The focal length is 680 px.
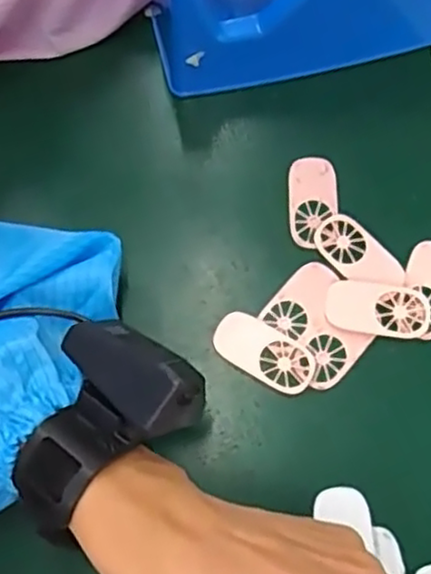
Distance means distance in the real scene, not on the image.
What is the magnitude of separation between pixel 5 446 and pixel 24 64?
25.9 cm

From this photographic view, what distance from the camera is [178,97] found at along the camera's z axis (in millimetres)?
432

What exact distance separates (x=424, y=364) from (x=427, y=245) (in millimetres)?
71

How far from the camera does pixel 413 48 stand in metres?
0.43

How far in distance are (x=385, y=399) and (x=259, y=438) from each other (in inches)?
2.82

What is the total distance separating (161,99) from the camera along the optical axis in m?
0.43

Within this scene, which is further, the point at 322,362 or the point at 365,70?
the point at 365,70

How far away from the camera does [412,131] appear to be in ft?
1.40

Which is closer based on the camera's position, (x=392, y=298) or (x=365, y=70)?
(x=392, y=298)

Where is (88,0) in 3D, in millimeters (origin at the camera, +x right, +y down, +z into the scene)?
(-79, -178, 411)

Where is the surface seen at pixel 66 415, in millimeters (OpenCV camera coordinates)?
(-66, 56, 306)

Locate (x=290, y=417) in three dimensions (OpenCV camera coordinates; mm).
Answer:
(41, 71, 382)

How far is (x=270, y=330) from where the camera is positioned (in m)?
0.39

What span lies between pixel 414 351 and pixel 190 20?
22.2 centimetres

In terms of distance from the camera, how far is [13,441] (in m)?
0.30

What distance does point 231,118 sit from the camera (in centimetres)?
43.1

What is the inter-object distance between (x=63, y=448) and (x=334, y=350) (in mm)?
166

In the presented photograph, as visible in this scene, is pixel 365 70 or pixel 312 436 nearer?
pixel 312 436

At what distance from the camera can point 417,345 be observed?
38.6 centimetres

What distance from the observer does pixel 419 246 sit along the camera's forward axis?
1.321 feet

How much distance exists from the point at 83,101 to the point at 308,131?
0.15m
